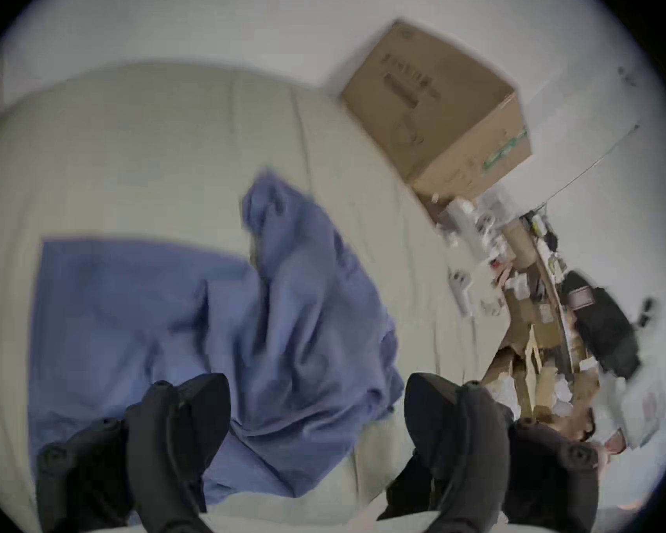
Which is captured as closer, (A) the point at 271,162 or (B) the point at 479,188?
(A) the point at 271,162

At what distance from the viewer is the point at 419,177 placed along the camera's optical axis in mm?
647

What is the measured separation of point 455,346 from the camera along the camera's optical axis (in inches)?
16.13

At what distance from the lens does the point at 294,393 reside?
0.657 feet

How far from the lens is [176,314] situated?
17.6cm

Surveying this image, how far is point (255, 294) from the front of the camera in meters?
0.230

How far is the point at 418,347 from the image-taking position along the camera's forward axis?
342 millimetres

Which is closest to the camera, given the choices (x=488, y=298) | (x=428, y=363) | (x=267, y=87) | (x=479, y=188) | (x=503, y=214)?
(x=428, y=363)

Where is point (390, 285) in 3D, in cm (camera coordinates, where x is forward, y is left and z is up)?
(36.9, -9.7, -3.2)

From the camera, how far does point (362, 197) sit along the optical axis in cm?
45.5

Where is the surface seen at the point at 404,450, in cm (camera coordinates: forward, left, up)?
(24.0, -11.1, -26.4)

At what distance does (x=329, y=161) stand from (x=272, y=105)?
230 mm

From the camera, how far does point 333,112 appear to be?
25.95 inches

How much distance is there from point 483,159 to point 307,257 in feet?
2.542

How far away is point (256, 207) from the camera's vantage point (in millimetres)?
282

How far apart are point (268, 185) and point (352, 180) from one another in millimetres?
219

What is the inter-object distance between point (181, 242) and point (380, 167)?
56.5 cm

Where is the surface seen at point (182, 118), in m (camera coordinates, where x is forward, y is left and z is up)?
(0.286, 0.267, 0.279)

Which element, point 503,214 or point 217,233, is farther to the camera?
point 503,214

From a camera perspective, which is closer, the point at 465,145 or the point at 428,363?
the point at 428,363

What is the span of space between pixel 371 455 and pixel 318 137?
62.5 cm

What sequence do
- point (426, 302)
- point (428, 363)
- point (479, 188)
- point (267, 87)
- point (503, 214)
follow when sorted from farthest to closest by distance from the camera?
point (503, 214), point (479, 188), point (267, 87), point (426, 302), point (428, 363)

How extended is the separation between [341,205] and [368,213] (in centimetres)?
6.7
